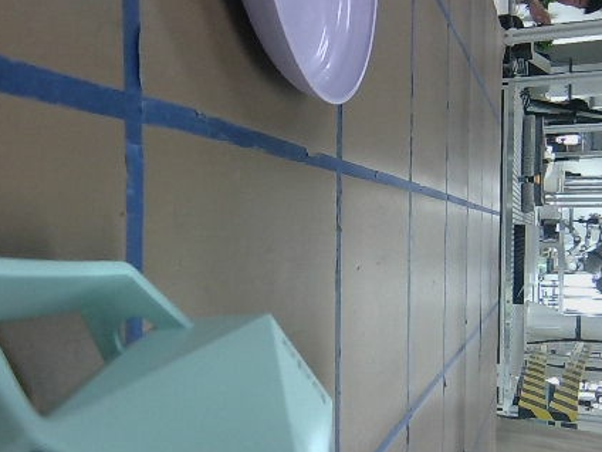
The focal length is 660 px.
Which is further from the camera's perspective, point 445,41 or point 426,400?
point 445,41

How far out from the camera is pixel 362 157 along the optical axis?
1.697ft

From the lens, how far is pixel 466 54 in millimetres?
1076

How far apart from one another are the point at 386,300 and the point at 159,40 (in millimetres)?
399

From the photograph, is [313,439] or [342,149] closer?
[313,439]

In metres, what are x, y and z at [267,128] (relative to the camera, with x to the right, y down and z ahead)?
(-0.017, -0.050, 0.344)

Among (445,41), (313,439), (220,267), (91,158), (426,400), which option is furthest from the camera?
(445,41)

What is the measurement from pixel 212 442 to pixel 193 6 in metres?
0.204

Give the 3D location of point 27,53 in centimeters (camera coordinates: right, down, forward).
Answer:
(-7.8, -4.9, 18.6)

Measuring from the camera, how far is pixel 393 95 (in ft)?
2.013

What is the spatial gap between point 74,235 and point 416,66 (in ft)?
1.862

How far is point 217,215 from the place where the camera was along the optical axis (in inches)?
11.58

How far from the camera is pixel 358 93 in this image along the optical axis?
0.506 metres

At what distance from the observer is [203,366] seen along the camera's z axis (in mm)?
137

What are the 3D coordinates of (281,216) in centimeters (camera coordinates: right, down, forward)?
(-1.1, -0.5, 36.5)

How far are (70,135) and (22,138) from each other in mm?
21

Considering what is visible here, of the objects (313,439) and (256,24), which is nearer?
(313,439)

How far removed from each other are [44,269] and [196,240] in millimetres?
131

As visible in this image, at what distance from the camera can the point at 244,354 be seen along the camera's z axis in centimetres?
15.0

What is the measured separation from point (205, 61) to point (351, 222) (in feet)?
0.760

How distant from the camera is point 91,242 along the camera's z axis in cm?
21.2

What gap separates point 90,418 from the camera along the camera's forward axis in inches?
4.04

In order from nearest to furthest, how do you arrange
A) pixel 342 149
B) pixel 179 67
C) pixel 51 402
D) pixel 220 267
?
1. pixel 51 402
2. pixel 179 67
3. pixel 220 267
4. pixel 342 149
